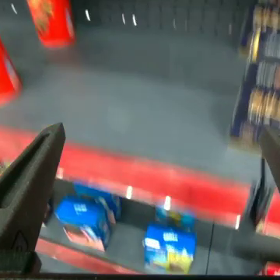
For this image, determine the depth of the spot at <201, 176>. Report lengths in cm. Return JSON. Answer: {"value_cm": 25.3}
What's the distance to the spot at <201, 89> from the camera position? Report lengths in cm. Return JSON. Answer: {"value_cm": 35.2}
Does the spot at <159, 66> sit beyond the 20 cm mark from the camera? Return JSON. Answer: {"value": true}
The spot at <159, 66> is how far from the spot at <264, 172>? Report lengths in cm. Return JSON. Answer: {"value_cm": 23.2}
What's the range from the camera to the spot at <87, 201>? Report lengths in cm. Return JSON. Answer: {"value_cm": 59.7}
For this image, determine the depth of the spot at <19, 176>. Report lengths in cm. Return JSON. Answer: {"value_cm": 9.0}
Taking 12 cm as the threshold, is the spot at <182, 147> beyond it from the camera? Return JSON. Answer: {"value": true}
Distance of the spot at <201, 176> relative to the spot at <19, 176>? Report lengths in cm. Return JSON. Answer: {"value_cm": 19.5}
